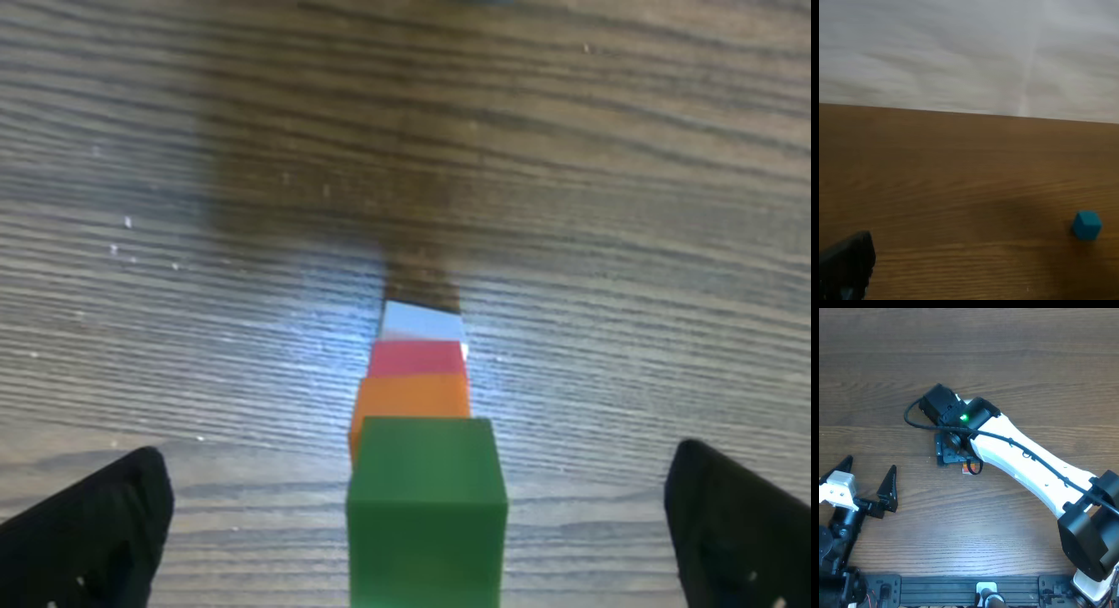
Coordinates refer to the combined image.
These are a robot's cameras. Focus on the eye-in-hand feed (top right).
Straight-line distance, gripper fingertips to the blue cube seen at (1086, 225)? [millimetres] Leave out the unit. Answer: 278
